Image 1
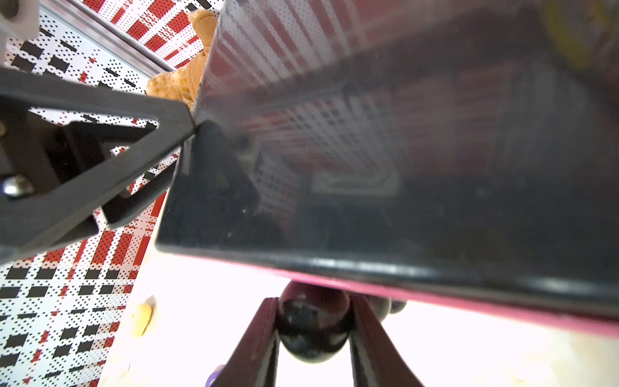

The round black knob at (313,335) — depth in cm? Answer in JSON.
{"value_cm": 7.0}
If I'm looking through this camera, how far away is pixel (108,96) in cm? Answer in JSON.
{"value_cm": 9.5}
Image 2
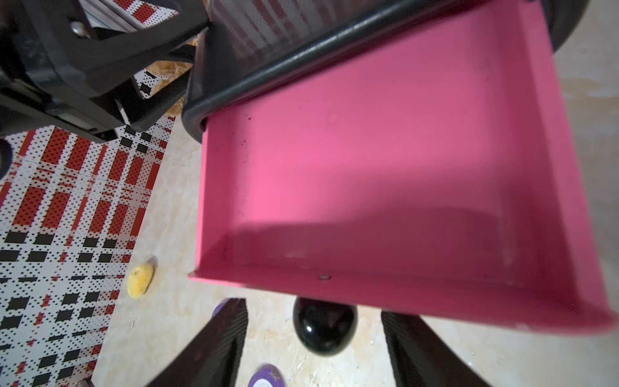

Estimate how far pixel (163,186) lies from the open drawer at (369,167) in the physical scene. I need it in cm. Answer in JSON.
{"value_cm": 56.8}
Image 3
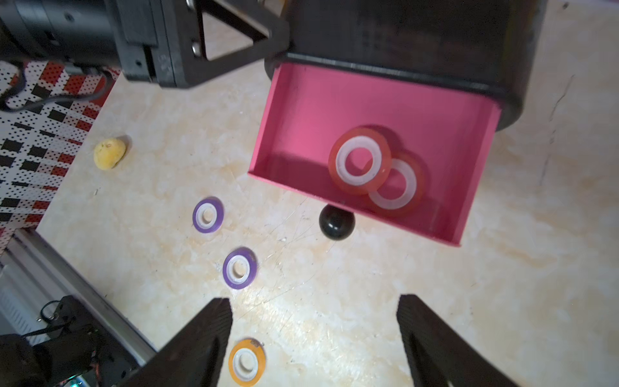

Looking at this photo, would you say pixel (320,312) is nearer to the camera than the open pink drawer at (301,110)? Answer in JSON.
{"value": false}
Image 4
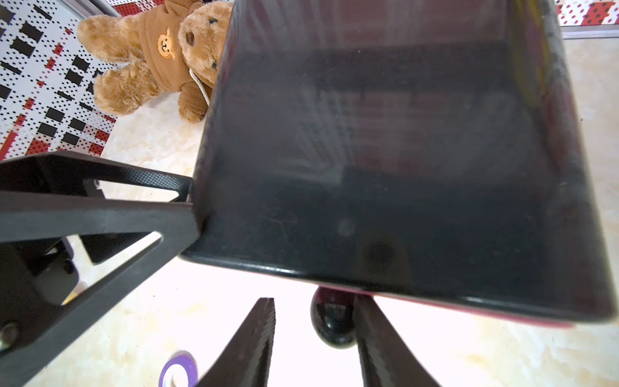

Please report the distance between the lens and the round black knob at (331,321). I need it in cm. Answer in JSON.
{"value_cm": 10.9}
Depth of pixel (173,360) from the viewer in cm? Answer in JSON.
{"value_cm": 29.3}
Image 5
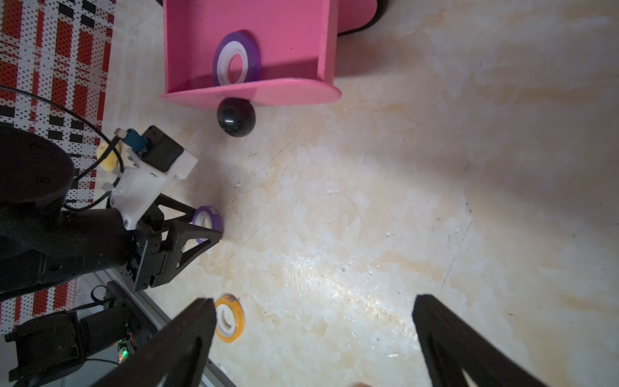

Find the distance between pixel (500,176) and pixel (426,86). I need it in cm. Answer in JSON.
{"value_cm": 9.0}
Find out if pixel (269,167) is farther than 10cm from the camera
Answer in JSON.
{"value": true}
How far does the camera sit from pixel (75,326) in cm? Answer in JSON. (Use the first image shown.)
{"value_cm": 45.2}
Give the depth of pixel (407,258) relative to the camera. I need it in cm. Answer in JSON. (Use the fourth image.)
{"value_cm": 8.7}
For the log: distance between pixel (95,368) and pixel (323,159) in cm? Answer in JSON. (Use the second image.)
{"value_cm": 68.0}
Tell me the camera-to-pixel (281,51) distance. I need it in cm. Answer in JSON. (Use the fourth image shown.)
{"value_cm": 13.2}
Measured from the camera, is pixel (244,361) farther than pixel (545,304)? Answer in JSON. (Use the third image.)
{"value": true}
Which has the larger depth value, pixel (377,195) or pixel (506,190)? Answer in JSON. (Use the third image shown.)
{"value": "pixel (506,190)"}
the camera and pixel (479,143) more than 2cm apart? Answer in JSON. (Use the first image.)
{"value": true}
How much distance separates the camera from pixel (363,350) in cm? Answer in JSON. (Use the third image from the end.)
{"value_cm": 28.8}
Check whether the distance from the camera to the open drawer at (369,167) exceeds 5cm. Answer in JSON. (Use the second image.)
{"value": true}
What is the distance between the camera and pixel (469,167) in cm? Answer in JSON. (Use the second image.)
{"value_cm": 9.2}
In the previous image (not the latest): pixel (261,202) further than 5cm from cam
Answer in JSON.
{"value": true}
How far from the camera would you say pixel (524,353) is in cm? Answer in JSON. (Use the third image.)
{"value_cm": 25.1}
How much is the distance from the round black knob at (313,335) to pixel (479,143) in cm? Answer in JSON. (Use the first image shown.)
{"value_cm": 6.8}
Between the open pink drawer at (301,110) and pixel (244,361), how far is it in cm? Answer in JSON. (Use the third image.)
{"value_cm": 33.8}
